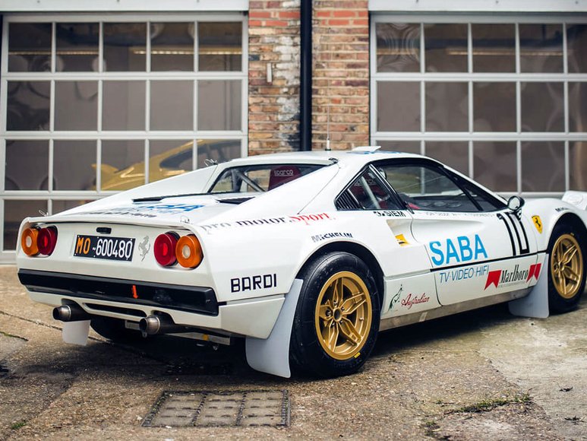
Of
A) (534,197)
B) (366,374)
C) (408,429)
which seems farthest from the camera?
(534,197)

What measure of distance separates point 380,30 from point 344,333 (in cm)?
509

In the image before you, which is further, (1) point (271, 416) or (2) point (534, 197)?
(2) point (534, 197)

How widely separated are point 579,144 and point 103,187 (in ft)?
16.8

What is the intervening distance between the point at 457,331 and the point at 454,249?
79 cm

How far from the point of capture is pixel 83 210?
428cm

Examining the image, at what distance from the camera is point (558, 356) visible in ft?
14.6

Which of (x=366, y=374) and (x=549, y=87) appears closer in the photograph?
(x=366, y=374)

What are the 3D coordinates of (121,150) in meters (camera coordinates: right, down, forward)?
(-1.84, -0.75, 8.41)

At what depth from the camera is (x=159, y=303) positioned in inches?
145

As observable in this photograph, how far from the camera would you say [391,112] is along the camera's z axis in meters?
8.37

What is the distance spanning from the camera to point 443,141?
27.4ft

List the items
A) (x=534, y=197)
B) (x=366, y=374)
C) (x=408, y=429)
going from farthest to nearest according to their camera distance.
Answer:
(x=534, y=197), (x=366, y=374), (x=408, y=429)

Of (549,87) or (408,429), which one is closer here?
(408,429)

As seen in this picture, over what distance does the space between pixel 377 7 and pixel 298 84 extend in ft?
3.81

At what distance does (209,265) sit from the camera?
3.50m

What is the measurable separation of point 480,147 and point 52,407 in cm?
594

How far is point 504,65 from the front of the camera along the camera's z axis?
27.4ft

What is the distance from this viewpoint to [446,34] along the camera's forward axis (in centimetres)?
839

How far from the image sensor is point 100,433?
317cm

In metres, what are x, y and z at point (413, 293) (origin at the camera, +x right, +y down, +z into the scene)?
(0.68, 0.41, 4.43)

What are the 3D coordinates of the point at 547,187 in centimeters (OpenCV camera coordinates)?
(272, -35, 833)

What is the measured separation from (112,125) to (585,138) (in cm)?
509
